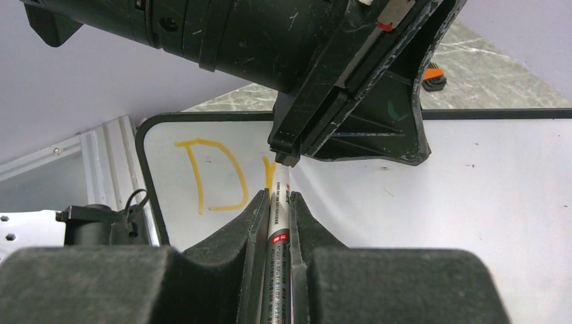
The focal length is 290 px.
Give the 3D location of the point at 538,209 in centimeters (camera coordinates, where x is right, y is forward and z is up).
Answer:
(16.8, 19.6, -3.3)

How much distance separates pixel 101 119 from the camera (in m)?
0.53

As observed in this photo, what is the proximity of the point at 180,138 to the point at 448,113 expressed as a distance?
165mm

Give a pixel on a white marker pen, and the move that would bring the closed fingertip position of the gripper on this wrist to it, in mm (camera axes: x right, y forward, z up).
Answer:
(276, 219), offset (0, -43, -3)

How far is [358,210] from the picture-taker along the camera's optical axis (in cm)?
20.0

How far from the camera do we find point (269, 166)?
192 millimetres

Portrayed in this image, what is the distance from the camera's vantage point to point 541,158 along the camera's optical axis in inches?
7.13

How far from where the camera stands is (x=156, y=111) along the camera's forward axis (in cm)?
56.9

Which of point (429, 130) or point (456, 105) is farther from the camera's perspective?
point (456, 105)

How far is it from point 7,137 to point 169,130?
488mm

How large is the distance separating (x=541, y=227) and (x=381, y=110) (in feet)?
0.52

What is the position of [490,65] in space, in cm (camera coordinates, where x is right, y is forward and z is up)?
(38.6, 56.0, 18.4)

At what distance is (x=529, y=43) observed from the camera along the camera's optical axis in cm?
53.2

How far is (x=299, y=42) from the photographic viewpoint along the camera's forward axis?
0.11 m

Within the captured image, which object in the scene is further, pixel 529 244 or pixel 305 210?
pixel 529 244

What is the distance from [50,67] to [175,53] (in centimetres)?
44.7

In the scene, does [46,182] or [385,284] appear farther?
[46,182]

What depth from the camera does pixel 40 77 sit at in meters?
0.43
